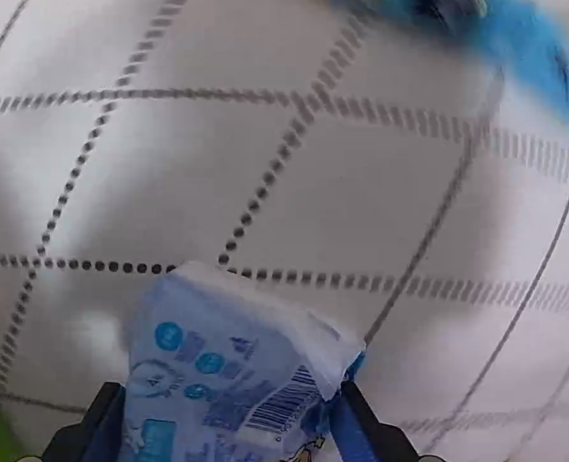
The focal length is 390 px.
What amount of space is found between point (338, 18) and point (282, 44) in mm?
18

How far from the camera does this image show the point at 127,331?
94mm

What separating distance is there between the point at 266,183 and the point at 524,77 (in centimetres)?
8.6

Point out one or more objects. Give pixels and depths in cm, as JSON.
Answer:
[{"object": "patterned tablecloth", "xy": [288, 171], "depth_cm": 9.6}]

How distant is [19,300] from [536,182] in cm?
15.9

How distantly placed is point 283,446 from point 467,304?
0.218 ft

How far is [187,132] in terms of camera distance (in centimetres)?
9.2

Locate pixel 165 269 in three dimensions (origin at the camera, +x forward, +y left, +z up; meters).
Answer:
(0.094, 0.030, -0.009)

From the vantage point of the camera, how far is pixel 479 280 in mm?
106

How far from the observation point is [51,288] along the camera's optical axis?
90 millimetres

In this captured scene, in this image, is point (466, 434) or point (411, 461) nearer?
point (411, 461)

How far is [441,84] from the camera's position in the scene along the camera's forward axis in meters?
0.099

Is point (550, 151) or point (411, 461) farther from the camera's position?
point (550, 151)

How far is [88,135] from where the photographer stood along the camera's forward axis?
88 millimetres

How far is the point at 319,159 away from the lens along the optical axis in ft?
0.317

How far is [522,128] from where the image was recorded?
4.10 inches

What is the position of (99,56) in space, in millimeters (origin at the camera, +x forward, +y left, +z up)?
(87, 46, 47)
